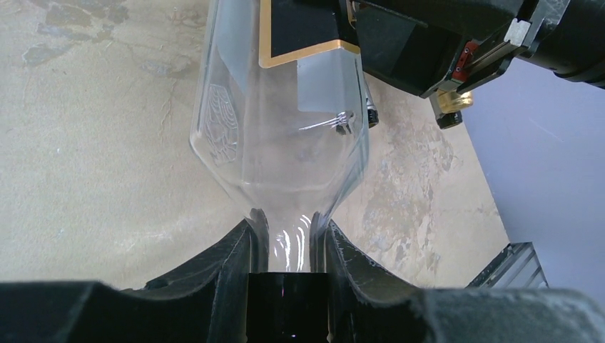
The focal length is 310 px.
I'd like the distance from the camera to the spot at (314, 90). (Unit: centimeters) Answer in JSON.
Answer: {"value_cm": 11.9}
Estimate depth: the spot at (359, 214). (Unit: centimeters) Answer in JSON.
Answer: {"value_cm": 36.4}
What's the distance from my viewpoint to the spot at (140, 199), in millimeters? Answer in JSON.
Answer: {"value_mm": 242}
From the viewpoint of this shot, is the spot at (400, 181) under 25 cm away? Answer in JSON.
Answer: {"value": false}
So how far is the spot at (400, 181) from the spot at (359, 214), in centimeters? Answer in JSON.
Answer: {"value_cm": 9.4}
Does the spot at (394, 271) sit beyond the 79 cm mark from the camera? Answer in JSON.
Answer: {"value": false}
